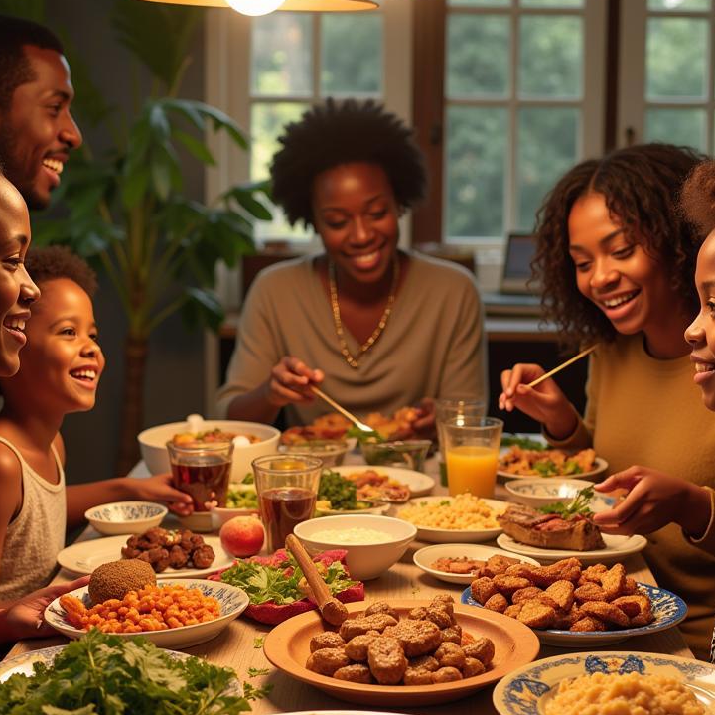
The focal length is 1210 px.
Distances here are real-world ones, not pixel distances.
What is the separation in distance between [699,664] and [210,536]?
1026 mm

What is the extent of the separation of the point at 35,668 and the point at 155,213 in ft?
13.4

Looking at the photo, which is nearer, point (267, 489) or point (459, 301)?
point (267, 489)

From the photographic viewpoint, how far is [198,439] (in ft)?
8.70

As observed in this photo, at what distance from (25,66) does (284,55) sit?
123 inches

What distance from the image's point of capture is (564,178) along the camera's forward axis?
276cm

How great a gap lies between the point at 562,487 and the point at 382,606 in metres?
0.91

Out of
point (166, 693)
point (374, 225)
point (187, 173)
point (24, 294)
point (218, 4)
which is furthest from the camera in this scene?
point (187, 173)

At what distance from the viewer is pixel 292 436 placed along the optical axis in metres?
2.84

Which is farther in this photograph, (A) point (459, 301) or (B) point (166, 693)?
(A) point (459, 301)

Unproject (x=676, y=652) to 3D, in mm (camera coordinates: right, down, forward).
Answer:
(431, 399, 1617)

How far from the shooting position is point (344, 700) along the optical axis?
1.42 m

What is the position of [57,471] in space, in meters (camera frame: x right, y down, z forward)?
(-0.58, 0.22, 2.33)

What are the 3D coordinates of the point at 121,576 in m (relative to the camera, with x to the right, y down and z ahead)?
(-0.33, 0.30, 1.68)

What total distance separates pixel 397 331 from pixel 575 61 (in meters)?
2.55

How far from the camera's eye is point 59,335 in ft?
7.45

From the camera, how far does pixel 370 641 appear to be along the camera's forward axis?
1459 millimetres

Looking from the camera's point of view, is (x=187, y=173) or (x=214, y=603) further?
(x=187, y=173)

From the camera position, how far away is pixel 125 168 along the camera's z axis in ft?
15.6

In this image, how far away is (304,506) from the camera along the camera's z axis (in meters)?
2.06

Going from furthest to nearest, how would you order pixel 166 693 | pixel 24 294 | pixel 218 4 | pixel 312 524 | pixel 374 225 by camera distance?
pixel 374 225
pixel 218 4
pixel 312 524
pixel 24 294
pixel 166 693

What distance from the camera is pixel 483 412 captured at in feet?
8.48

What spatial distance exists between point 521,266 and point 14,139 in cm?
324
